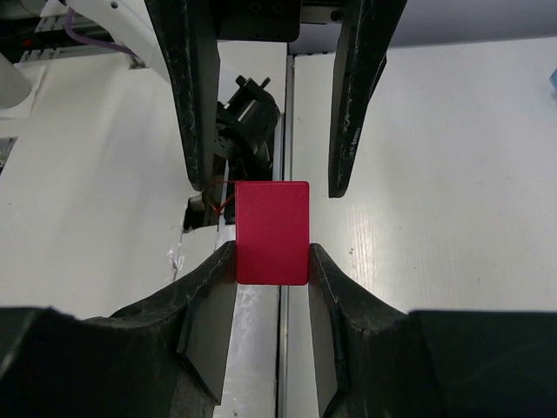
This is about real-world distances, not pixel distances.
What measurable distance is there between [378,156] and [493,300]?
24.9 cm

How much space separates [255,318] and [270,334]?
0.092ft

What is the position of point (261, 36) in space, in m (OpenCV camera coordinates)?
(-0.012, -0.080, 0.160)

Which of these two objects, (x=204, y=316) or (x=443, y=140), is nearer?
(x=204, y=316)

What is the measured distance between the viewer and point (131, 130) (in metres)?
0.612

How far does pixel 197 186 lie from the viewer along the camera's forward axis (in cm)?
13.3

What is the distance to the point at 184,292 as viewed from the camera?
8.9 cm

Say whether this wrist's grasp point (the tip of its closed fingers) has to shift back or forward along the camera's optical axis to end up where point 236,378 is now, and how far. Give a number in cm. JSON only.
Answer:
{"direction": "forward", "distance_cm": 25.6}

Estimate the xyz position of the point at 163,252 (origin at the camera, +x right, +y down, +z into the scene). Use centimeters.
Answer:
(-18.0, 6.8, 49.8)

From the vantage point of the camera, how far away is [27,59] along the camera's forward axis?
74.7 cm

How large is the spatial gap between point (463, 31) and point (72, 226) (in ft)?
2.528

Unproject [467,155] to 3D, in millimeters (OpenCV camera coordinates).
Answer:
(272, -76, 507)

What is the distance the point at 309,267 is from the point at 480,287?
0.378 metres

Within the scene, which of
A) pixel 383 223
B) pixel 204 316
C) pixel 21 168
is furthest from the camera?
pixel 21 168

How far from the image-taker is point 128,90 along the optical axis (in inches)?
25.96

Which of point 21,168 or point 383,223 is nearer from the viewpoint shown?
point 383,223

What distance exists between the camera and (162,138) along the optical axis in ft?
1.951

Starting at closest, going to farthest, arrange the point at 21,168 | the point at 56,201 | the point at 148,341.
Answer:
1. the point at 148,341
2. the point at 56,201
3. the point at 21,168

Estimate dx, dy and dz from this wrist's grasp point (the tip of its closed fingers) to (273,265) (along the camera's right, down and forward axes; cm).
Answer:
(0.1, 0.4, -1.2)

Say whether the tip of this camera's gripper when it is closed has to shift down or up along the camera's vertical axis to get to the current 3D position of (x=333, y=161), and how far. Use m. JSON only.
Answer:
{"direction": "up", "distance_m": 0.036}

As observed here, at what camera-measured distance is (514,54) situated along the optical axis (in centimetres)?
58.4

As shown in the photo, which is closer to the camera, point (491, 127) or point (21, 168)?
point (491, 127)

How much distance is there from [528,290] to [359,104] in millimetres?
422

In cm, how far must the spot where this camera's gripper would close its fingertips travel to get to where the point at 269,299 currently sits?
31.3

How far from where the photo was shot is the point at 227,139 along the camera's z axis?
1.387ft

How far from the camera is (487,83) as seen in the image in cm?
56.4

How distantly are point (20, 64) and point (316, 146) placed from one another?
677 millimetres
